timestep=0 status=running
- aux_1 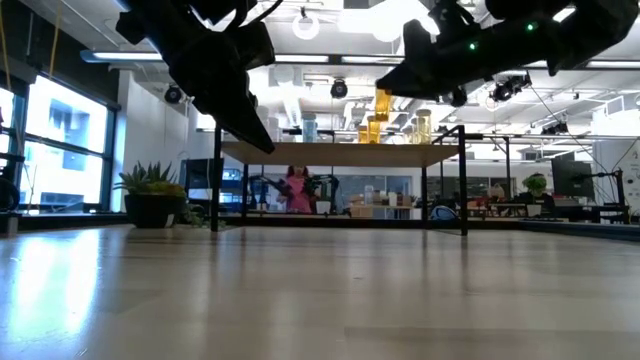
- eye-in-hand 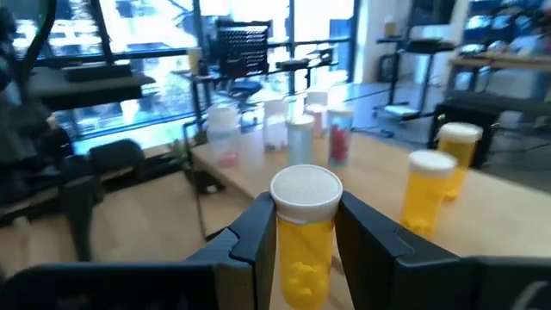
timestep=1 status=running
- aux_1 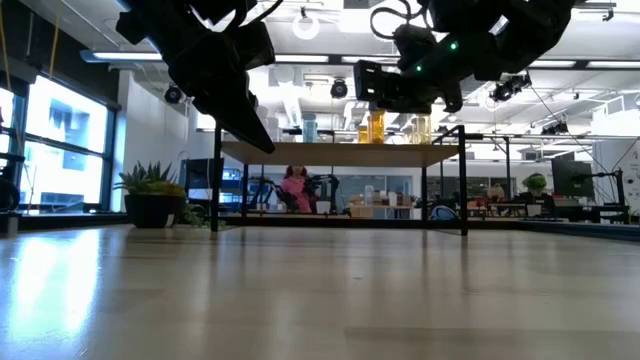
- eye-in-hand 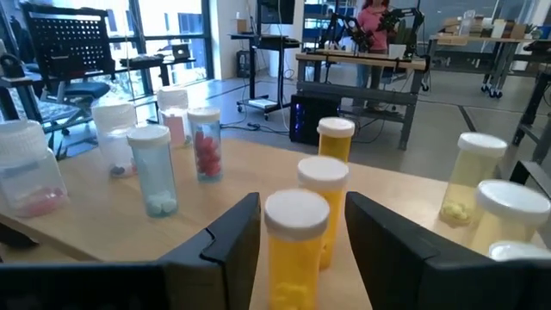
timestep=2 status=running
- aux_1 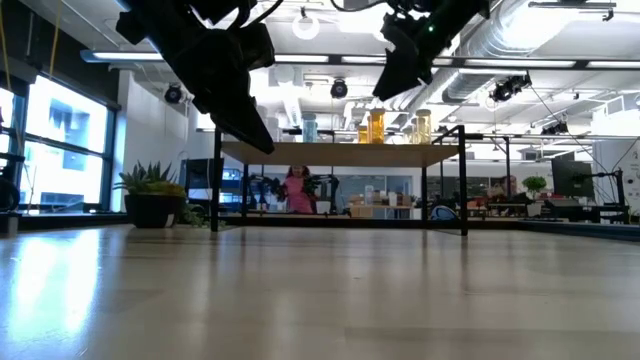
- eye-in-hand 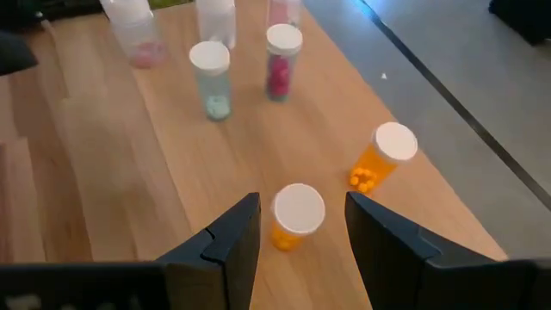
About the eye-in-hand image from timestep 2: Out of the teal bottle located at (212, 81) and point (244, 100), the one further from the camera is point (244, 100).
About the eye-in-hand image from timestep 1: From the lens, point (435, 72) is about 5.7 m away.
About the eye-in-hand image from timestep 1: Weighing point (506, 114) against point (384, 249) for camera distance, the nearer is point (384, 249).
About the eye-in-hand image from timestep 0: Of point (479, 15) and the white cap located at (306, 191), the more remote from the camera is point (479, 15).
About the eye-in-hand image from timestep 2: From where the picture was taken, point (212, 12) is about 0.2 m away.
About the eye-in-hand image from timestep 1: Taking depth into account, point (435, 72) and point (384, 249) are 6.6 m apart.
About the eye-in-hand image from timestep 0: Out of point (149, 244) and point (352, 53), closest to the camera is point (149, 244).
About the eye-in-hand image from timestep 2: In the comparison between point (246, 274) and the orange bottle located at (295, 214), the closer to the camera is point (246, 274).
